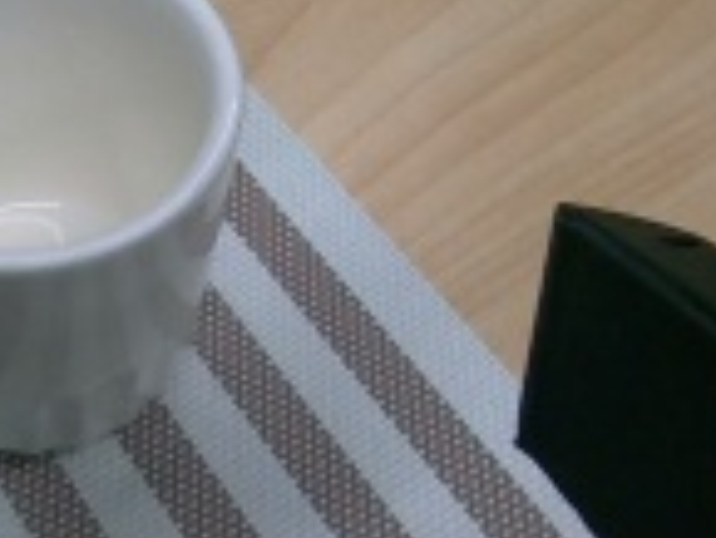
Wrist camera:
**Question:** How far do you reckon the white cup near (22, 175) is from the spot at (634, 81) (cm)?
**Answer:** 14.4 cm

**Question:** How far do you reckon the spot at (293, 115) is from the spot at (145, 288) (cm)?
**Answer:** 10.1 cm

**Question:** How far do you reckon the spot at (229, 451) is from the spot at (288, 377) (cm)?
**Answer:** 1.9 cm

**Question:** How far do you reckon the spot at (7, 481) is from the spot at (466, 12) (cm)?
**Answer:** 15.6 cm

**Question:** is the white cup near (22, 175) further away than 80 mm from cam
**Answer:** yes

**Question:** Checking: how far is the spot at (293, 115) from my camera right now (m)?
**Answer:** 0.241 m

